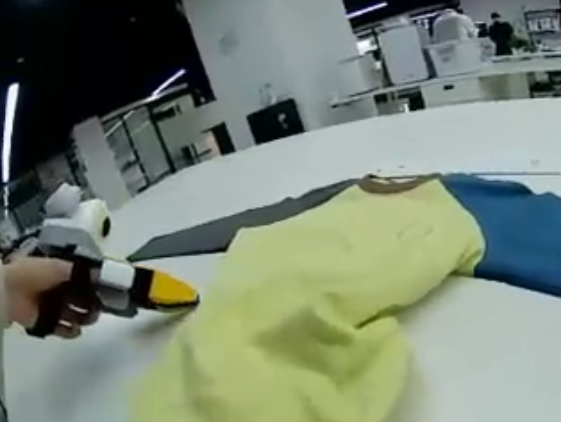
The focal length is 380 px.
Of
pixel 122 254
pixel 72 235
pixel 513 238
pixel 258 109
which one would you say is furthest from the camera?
pixel 258 109

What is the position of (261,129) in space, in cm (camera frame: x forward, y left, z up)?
(293.3, 16.0, 64.1)

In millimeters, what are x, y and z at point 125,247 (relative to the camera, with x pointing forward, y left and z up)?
(802, 351, -69)

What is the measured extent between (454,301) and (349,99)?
8.431 feet

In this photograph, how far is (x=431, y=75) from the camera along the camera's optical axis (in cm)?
221.8

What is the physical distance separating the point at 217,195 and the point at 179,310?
53.1 centimetres

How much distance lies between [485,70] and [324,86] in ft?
4.238

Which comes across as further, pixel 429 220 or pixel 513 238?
pixel 429 220

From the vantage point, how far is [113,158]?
6.101 meters

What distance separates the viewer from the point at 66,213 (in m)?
0.338

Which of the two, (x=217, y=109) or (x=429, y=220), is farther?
(x=217, y=109)

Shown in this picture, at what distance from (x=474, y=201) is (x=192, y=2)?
3.552 metres

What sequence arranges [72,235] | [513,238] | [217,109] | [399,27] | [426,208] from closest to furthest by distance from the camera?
[513,238] → [72,235] → [426,208] → [399,27] → [217,109]

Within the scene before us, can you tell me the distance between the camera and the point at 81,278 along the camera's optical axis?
316mm

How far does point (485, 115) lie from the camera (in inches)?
29.23

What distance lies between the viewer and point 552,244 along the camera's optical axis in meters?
0.231

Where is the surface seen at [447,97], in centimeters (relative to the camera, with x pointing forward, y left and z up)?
(209.5, -98.3, 73.6)

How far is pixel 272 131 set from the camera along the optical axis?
9.414 ft

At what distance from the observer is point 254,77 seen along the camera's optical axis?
299.1 cm

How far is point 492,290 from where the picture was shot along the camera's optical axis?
0.220 meters

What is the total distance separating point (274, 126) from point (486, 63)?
1.604 metres

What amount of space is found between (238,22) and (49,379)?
3.066 metres

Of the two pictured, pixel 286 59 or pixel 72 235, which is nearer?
pixel 72 235
